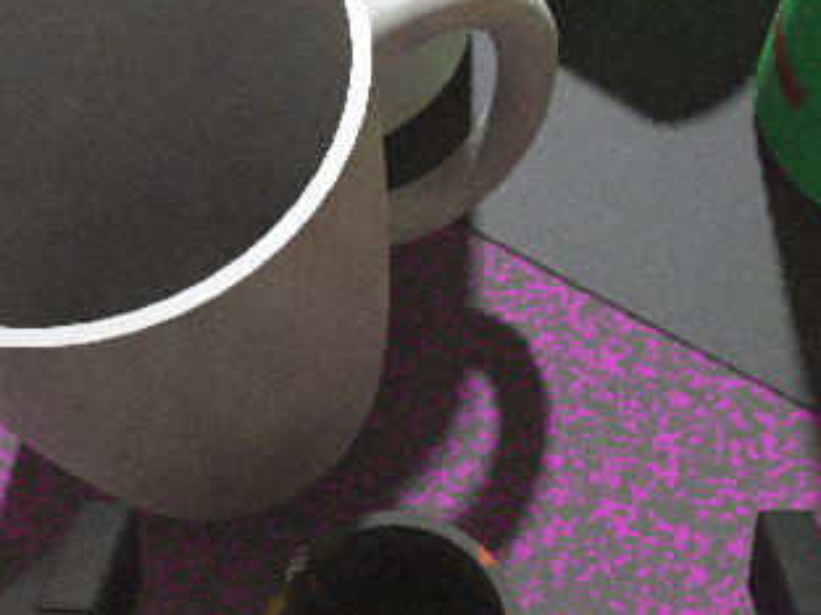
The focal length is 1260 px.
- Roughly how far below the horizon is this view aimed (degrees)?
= 67
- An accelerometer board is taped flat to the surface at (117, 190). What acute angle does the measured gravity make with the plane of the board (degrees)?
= 5
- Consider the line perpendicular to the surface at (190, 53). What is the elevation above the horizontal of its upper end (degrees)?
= 2
